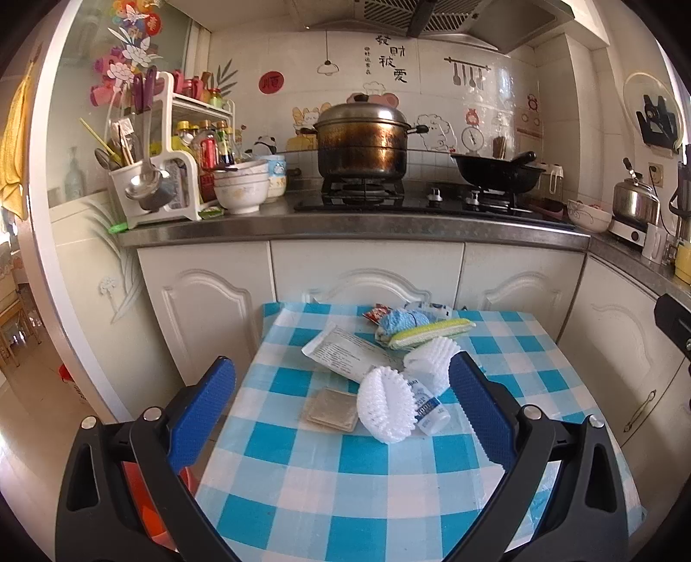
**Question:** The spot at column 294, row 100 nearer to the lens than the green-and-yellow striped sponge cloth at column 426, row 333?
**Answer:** nope

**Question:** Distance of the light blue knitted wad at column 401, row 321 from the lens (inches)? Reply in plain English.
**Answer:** It's about 15.5in away.

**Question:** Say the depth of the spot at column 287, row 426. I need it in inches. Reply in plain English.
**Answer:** 11.8in or so.

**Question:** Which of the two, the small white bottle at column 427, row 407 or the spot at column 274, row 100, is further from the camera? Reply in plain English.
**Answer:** I think the spot at column 274, row 100.

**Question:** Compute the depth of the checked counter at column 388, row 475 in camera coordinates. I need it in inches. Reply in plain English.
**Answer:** I'd estimate 9.2in.

